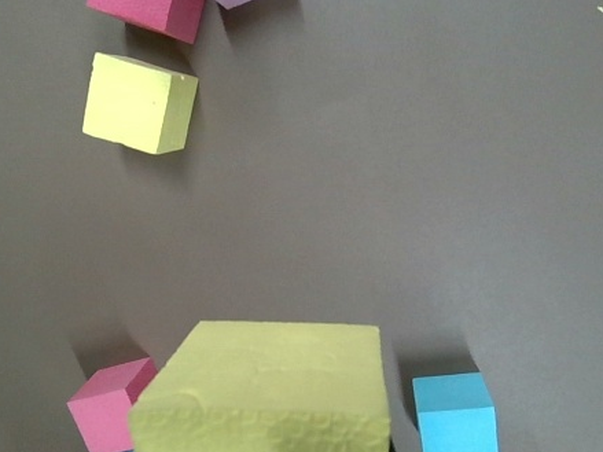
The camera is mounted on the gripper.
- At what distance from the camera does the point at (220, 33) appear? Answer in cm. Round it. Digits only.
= 43
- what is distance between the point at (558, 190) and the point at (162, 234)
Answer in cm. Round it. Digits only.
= 33
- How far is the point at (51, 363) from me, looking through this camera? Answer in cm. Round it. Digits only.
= 52
